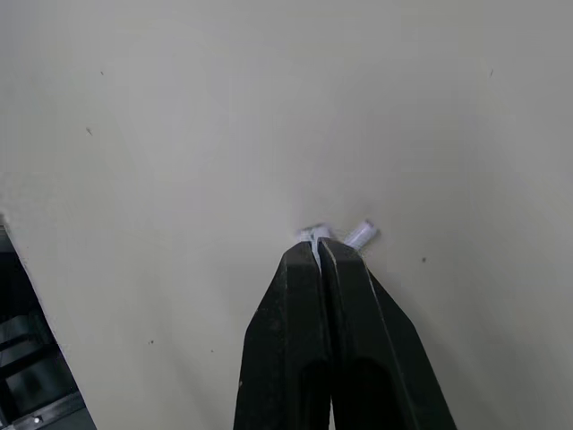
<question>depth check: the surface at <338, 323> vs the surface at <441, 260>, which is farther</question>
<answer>The surface at <441, 260> sits farther back.</answer>
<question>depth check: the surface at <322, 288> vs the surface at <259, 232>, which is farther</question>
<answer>The surface at <259, 232> sits farther back.</answer>
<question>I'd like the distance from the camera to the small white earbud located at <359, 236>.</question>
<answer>0.115 meters, roughly.</answer>
